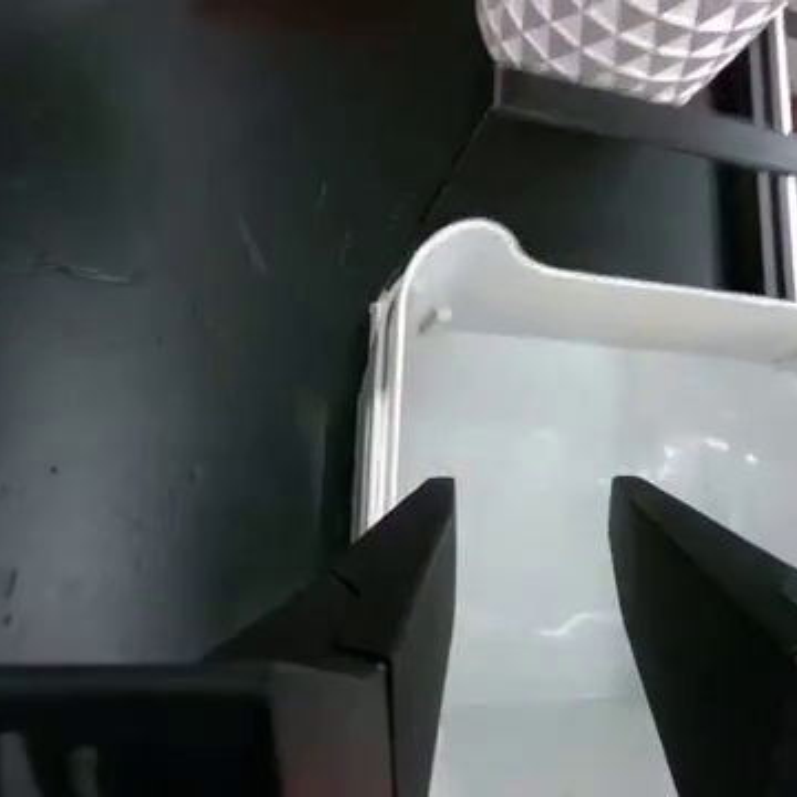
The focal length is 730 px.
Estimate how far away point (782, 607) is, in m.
0.07
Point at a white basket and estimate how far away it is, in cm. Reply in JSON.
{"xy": [643, 47], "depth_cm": 29.3}
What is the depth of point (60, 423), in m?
0.27
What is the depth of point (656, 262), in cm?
36.3
